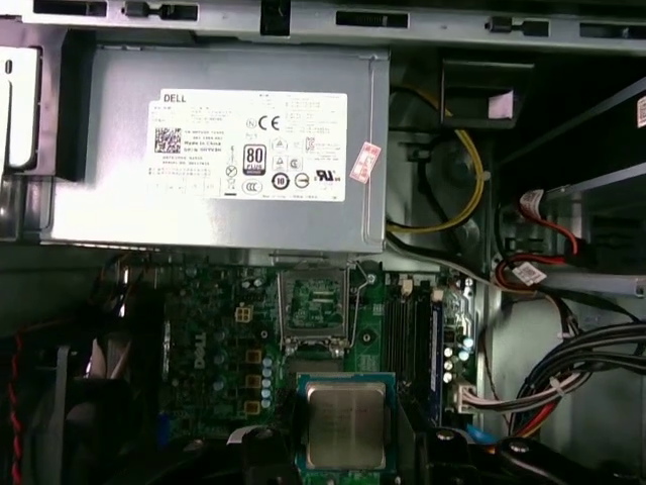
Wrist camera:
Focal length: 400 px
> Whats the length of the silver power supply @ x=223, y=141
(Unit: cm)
It comes to about 11.6 cm.
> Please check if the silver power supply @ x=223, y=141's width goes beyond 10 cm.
no
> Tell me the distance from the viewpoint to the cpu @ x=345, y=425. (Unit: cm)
It's roughly 14.9 cm from the lens.
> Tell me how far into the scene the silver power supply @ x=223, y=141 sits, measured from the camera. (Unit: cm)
15.5 cm from the camera.
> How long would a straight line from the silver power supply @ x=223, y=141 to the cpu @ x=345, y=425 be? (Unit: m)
About 0.118 m.
